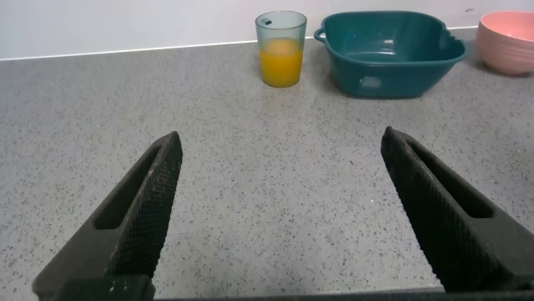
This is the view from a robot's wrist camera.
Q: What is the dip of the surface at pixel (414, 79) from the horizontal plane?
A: roughly 66°
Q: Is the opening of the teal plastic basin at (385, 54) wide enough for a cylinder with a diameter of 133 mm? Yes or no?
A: yes
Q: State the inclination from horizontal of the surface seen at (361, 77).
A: roughly 66°
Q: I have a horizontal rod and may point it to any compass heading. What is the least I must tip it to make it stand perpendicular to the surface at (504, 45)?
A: roughly 19°
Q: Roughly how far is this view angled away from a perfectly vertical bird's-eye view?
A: roughly 45°
